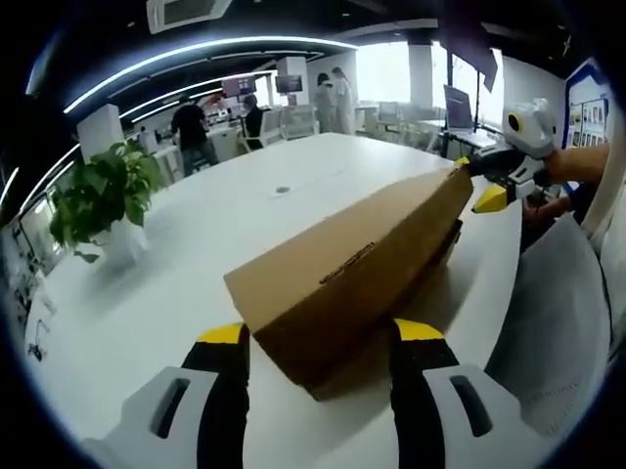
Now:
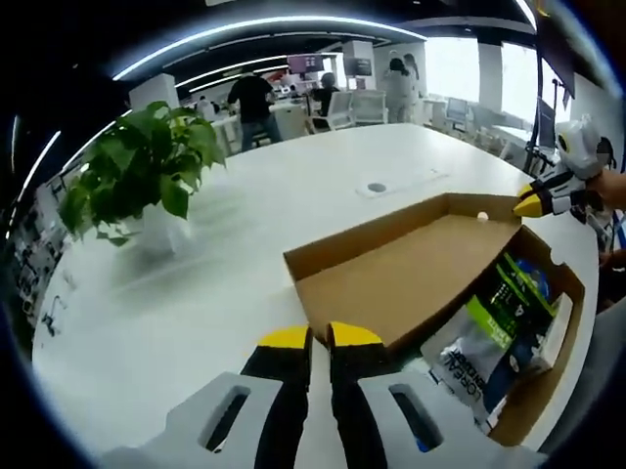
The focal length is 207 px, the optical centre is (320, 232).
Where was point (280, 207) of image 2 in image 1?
[210, 216]
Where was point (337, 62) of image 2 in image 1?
[272, 80]
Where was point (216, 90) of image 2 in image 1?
[157, 118]
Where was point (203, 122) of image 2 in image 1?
[148, 154]
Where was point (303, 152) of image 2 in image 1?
[231, 172]
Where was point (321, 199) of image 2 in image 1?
[240, 205]
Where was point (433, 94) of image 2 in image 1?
[365, 100]
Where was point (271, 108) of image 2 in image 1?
[208, 135]
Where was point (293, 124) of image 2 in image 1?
[229, 147]
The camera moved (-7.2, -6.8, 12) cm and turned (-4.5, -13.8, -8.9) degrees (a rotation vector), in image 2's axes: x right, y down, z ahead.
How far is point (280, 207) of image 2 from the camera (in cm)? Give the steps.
Same point in image 1: (210, 216)
Lens distortion: too large to triangulate
Depth ≈ 43.3 cm
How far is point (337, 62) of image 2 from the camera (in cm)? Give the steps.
Same point in image 1: (272, 80)
Lens distortion: too large to triangulate
Depth ≈ 461.2 cm
